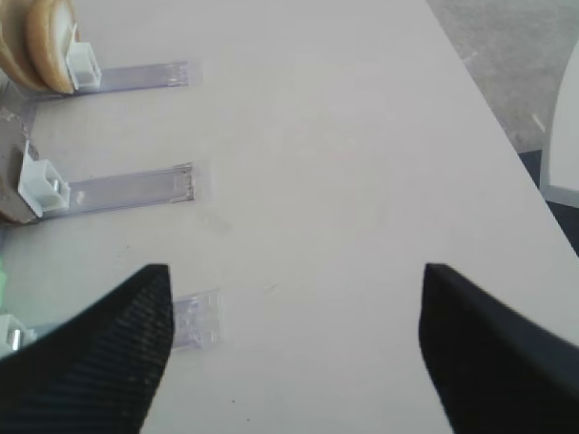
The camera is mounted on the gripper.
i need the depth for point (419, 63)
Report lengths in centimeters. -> It's about 48.5 centimeters away.
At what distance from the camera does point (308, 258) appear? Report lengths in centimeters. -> Maybe 35.6 centimeters.
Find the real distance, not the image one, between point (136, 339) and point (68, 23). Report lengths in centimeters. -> Looks like 42.3 centimeters.
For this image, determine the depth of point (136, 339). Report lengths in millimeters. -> Roughly 100 millimeters from the viewpoint.
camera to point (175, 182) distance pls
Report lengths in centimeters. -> That's 40.0 centimeters.
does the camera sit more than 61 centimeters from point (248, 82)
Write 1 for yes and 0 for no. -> 0
